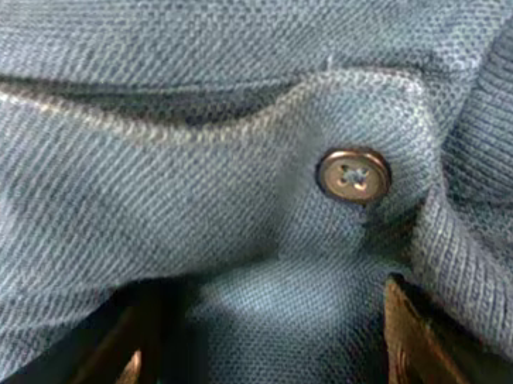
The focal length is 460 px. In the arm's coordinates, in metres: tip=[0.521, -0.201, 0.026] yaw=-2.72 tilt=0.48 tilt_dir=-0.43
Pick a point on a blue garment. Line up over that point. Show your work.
Blue garment: pixel (185, 31)
Where the gripper would land: (272, 294)
Error right in the image ≈ -0.009 m
Error up in the image ≈ 0.051 m
Image right, in the arm's axes = (cos(yaw), sin(yaw)) = (cos(-2.72), sin(-2.72)) = (-0.912, -0.409)
Image up, in the arm's axes = (-sin(yaw), cos(yaw)) = (0.409, -0.912)
Move = error right × image right + error up × image up = -0.009 × (-0.912, -0.409) + 0.051 × (0.409, -0.912) = (0.029, -0.043) m
New position = tip + move = (0.521, -0.201) + (0.029, -0.043) = (0.550, -0.244) m
Length of the move = √(0.029² + (-0.043)²) = 0.052 m
Already lined up (within 0.02 m)? 0.052 ≥ 0.02, so no
